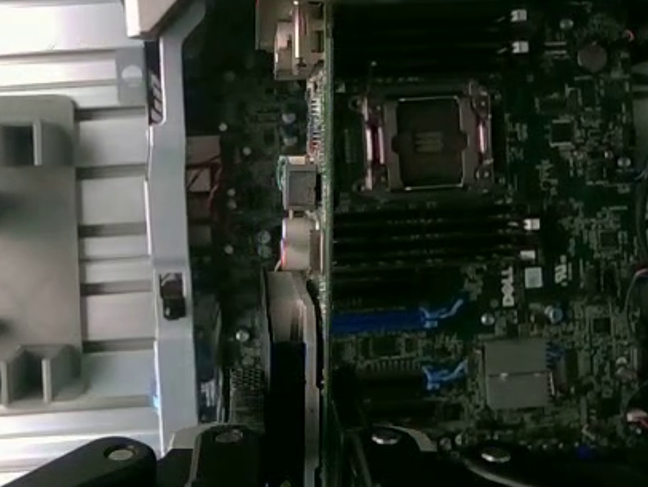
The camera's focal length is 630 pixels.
From where this photo was taken, how far away is the processor socket at pixel (420, 134) (inches)?
16.5
ok so the gpu at pixel (292, 360) and point (232, 114), which one is further away from the camera in this shot
point (232, 114)
How distant is the gpu at pixel (292, 360) from the processor socket at pixel (420, 134) (inches)?
12.1
